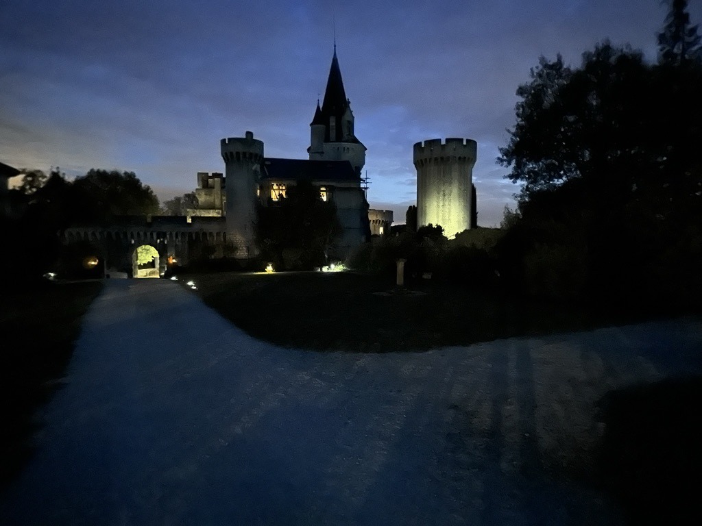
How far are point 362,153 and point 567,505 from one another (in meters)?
51.4

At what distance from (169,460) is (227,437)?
60 centimetres

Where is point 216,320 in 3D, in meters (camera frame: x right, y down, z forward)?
(-3.36, 1.45, 10.91)

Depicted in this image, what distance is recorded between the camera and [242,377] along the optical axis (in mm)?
6480

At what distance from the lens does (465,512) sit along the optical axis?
339 centimetres

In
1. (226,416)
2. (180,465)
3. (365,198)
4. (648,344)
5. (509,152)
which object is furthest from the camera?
(365,198)

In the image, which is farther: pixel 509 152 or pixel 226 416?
pixel 509 152

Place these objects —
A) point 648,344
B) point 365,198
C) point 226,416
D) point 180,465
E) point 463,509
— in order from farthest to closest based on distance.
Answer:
point 365,198
point 648,344
point 226,416
point 180,465
point 463,509

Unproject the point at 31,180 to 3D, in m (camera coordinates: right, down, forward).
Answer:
(-19.86, -5.14, 27.09)

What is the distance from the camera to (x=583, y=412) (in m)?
5.12

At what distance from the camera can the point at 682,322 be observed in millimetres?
10133

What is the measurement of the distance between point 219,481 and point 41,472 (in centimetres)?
173

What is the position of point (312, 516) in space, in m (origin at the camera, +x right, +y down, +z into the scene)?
(-0.29, 1.96, 3.36)

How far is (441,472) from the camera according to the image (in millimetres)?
3922

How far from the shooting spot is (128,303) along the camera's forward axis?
14.3 metres

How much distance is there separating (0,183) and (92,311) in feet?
72.8

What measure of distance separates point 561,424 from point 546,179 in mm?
22235

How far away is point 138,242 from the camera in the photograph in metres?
42.7

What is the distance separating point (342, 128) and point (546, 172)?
32123 mm

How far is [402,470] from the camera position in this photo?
395 centimetres

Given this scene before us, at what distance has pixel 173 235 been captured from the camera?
4319 cm

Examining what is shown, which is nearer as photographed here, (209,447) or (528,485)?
(528,485)

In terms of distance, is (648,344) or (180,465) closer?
(180,465)
